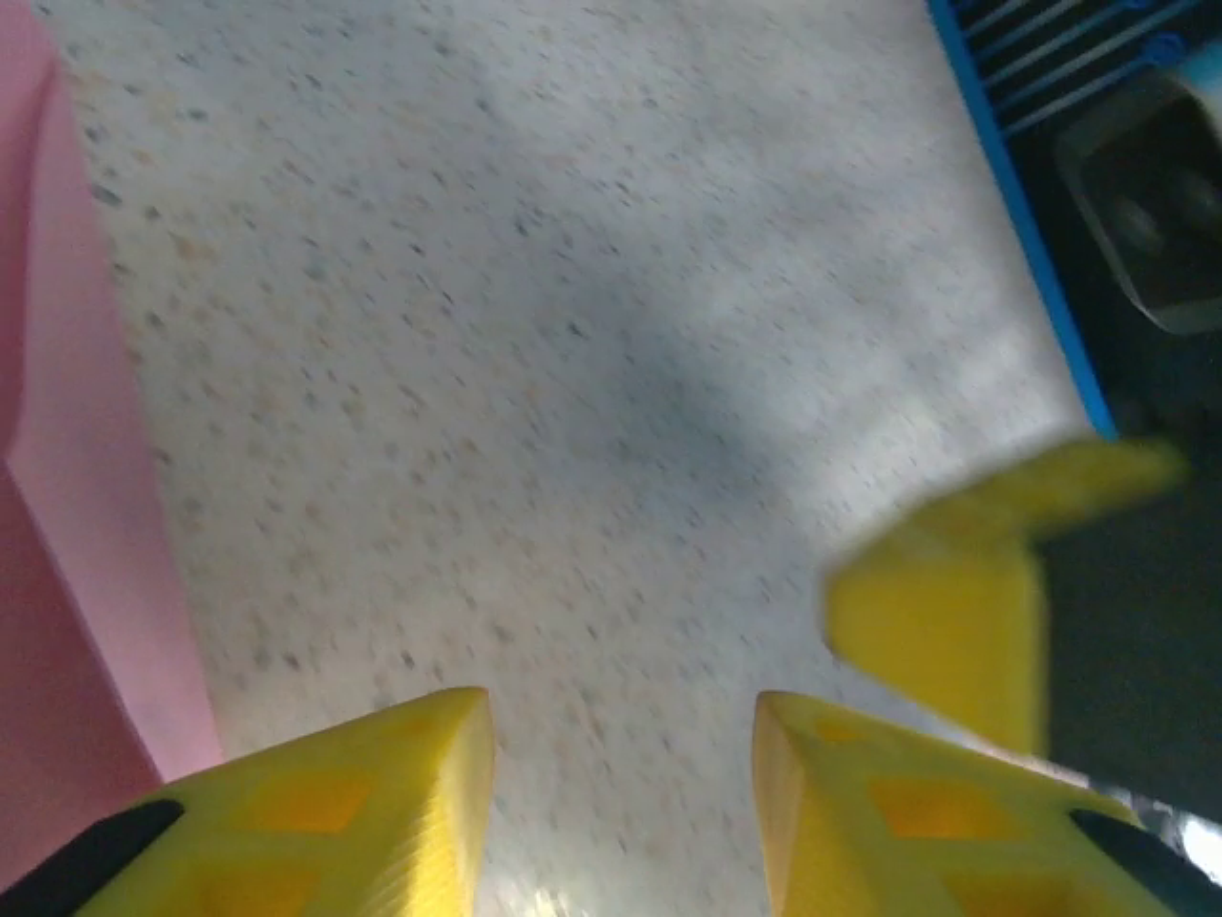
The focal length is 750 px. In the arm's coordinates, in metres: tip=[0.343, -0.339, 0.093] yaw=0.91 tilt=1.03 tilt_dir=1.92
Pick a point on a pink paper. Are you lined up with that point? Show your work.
Pink paper: at (67, 497)
Spot straight below the gripper: (364, 724)
Offset right in the image ≈ -0.059 m
Offset up in the image ≈ 0.037 m
Image right, in the arm's axes = (cos(yaw), sin(yaw)) = (cos(0.91), sin(0.91)) = (0.614, 0.790)
Image up, in the arm's axes = (-sin(yaw), cos(yaw)) = (-0.790, 0.614)
Move = offset right × image right + offset up × image up = -0.059 × (0.614, 0.790) + 0.037 × (-0.790, 0.614) = (-0.065, -0.024) m
New position = tip + move = (0.343, -0.339) + (-0.065, -0.024) = (0.278, -0.363) m
Length of the move = √((-0.065)² + (-0.024)²) = 0.069 m
Lined up (within 0.02 m)? 0.069 ≥ 0.02, so no
